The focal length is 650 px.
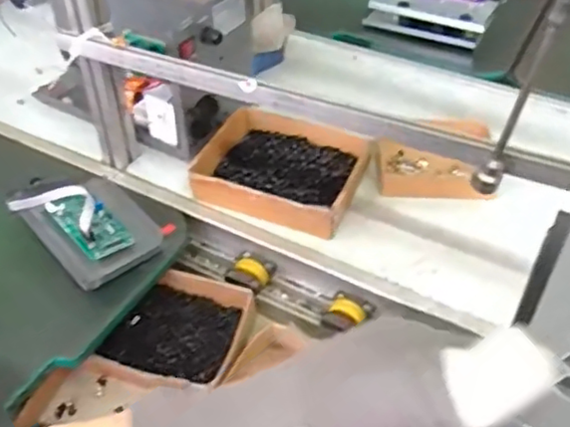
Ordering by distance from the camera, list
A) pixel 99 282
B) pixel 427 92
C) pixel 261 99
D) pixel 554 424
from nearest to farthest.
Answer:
1. pixel 554 424
2. pixel 261 99
3. pixel 99 282
4. pixel 427 92

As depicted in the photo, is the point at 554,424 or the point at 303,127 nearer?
the point at 554,424

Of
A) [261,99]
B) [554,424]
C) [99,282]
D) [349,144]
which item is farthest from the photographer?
[349,144]

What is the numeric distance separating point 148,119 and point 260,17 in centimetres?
30.9

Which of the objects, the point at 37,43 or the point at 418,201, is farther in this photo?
the point at 37,43

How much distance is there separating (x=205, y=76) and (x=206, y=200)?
22.4cm

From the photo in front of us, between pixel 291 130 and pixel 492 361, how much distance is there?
852mm

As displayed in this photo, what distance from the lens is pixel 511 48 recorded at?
139.3 centimetres

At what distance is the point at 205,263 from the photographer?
0.950 metres

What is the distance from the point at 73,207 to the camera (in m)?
0.887

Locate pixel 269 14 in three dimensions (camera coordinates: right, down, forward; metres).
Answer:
(-0.028, -0.365, 1.158)

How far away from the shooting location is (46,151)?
1020mm

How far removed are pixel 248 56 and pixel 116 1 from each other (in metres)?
0.238

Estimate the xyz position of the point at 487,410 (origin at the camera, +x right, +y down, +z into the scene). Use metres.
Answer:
(0.060, 0.058, 0.196)

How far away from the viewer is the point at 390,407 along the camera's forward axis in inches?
8.03

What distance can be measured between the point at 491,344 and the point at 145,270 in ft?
2.336

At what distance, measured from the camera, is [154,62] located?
77.7cm

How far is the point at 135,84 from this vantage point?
99.3 cm

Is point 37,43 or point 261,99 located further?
point 37,43

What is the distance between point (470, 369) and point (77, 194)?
773 millimetres

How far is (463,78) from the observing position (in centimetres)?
124.0

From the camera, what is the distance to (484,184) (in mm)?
607

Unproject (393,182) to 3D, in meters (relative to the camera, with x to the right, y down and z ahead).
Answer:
(0.164, -0.048, 0.978)
